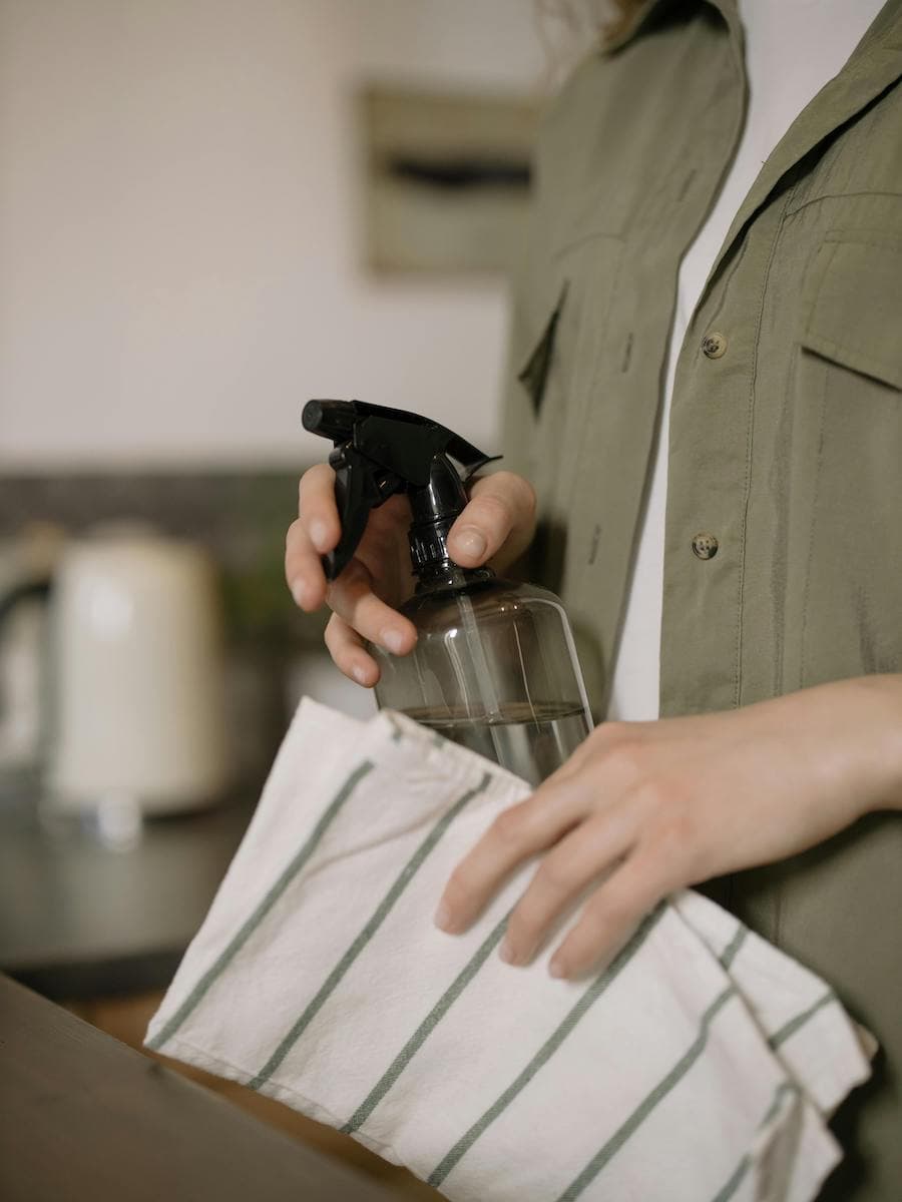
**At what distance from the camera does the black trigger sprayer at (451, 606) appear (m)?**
It's about 0.669 m away.

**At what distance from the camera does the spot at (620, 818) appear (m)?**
It's about 0.576 m away.

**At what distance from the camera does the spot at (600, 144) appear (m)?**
It's about 0.844 m away.

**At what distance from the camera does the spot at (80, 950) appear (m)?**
It's about 0.994 m away.

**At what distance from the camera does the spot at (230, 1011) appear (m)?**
It's about 0.611 m away.

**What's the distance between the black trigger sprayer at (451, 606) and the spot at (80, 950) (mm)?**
Approximately 432 mm.

